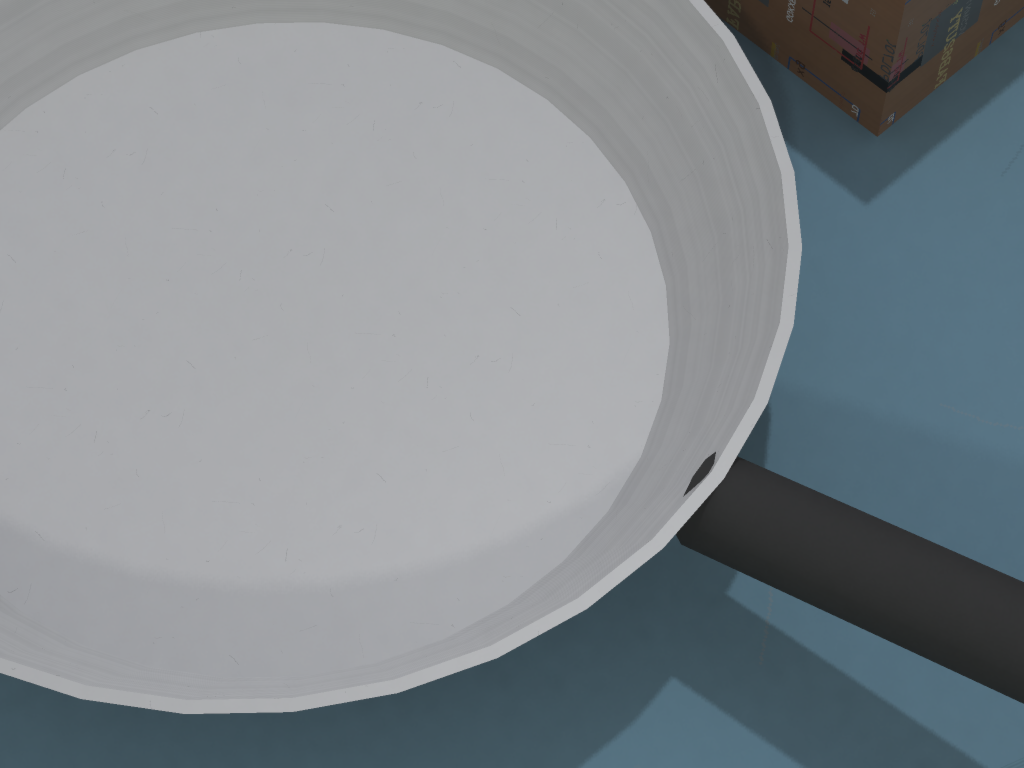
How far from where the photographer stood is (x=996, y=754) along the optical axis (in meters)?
0.499

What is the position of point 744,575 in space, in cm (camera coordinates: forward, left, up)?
(52.2, -5.2, -4.3)

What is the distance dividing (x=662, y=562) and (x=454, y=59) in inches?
5.95

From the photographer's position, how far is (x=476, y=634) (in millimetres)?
491

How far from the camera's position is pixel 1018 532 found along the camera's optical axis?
0.528m

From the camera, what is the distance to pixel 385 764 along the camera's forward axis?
498 mm

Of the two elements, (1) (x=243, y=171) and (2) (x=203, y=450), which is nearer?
(2) (x=203, y=450)

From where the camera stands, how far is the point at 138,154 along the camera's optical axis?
22.87 inches

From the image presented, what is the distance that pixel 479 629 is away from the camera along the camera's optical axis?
0.496m

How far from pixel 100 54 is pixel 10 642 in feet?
0.587

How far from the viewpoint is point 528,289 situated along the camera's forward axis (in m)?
0.559

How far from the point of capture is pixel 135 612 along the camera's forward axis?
0.513 m

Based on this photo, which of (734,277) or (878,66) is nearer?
(734,277)

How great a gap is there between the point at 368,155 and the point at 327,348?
0.190 feet

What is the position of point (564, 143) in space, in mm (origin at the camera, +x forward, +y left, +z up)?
(582, -13, 60)

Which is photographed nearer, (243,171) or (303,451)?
(303,451)

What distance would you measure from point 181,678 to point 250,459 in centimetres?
6.2

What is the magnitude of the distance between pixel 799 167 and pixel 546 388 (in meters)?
0.093

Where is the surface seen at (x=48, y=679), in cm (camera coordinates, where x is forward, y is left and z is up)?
(46.0, 9.1, -5.8)

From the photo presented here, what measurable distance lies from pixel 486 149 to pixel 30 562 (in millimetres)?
154

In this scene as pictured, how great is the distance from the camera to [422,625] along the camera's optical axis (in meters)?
0.511
